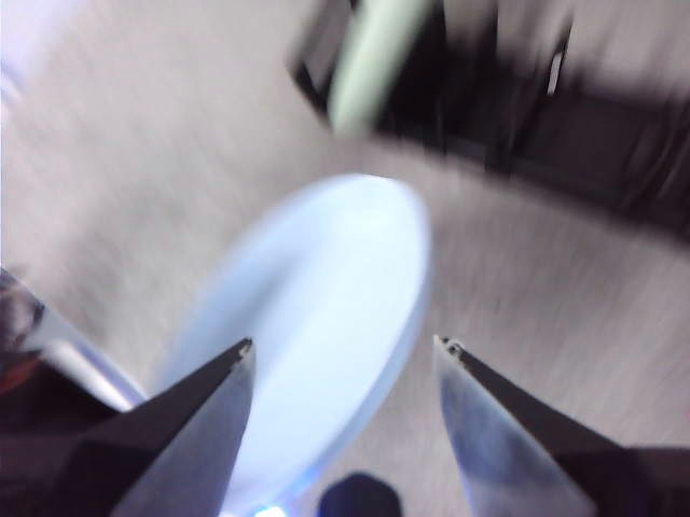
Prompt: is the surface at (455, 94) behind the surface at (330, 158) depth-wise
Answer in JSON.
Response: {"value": false}

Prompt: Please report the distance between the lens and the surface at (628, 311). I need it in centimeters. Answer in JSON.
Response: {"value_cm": 39.0}

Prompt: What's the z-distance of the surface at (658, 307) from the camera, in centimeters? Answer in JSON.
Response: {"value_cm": 38.4}

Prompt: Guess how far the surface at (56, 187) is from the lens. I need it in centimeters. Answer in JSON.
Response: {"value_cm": 65.5}

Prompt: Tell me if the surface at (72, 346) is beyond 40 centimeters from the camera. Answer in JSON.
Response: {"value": true}

